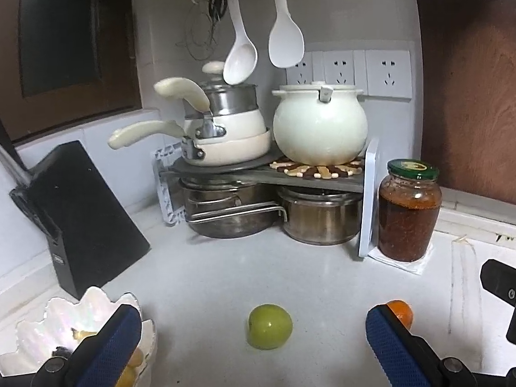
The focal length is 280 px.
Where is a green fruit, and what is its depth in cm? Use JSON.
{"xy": [269, 326], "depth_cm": 26.7}
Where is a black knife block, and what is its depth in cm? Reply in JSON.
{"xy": [85, 215], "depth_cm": 35.7}
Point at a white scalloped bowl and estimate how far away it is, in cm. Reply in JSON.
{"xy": [44, 343], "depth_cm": 24.4}
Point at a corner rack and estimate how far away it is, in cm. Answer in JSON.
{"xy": [269, 174], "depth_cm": 42.5}
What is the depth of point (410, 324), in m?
0.254
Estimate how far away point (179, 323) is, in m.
0.328
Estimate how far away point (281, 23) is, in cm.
37.0
